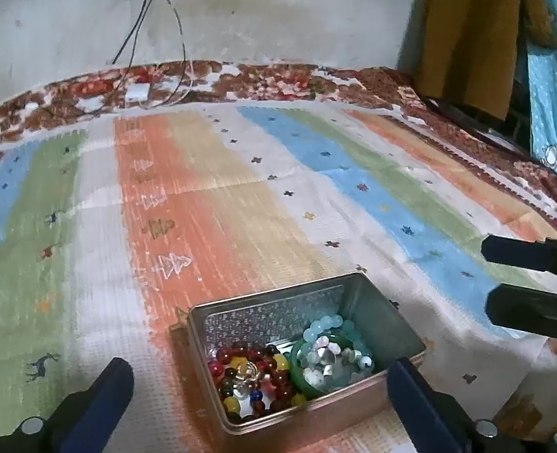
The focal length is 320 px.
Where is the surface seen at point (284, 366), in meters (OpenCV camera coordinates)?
(0.005, 0.107, 0.226)

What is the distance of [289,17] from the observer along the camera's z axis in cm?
103.6

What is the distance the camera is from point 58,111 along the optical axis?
0.706 meters

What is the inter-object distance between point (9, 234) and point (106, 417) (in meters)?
0.399

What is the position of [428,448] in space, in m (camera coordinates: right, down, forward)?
(0.044, 0.060, 0.065)

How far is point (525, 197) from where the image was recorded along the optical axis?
665 mm

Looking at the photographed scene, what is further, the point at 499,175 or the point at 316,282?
the point at 499,175

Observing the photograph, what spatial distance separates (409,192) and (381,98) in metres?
0.762

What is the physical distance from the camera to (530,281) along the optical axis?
0.376 m

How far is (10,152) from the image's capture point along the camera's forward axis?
0.524 m

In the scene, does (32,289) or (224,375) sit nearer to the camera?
(224,375)

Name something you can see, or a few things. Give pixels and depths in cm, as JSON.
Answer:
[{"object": "striped cloth", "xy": [172, 222], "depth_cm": 37.3}]

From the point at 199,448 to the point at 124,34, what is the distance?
114.0 centimetres

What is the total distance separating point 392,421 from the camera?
19.7cm

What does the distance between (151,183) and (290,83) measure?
29.94 inches

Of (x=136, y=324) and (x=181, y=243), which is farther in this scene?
(x=181, y=243)

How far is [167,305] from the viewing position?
26.8 cm

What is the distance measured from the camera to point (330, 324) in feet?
0.824
